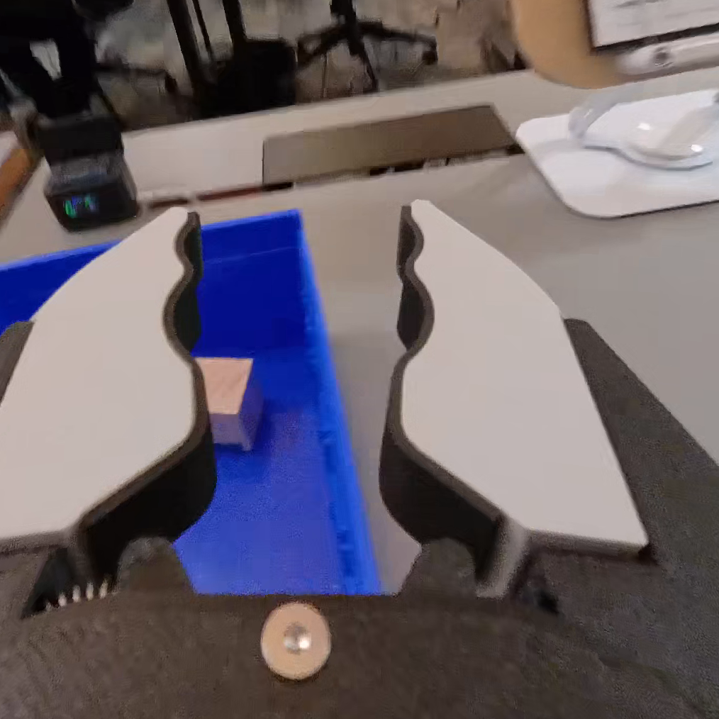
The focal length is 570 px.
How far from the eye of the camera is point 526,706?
0.054m

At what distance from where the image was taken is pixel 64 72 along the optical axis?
1861 mm

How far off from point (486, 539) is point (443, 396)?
0.062 ft

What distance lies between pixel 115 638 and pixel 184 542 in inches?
11.38

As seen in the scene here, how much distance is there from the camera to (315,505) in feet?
1.086

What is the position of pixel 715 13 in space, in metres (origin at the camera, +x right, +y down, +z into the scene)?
(0.218, -0.215, 0.340)

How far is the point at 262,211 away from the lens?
515 mm

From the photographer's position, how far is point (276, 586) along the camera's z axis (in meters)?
0.307

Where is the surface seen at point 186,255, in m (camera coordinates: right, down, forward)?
(-0.034, -0.021, 0.106)

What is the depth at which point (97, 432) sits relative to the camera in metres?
0.073

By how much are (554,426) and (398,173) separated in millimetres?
499

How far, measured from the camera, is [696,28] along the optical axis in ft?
1.142

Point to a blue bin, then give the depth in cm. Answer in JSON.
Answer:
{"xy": [329, 418], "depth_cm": 26.4}

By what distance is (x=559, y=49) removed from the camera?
1.140 ft
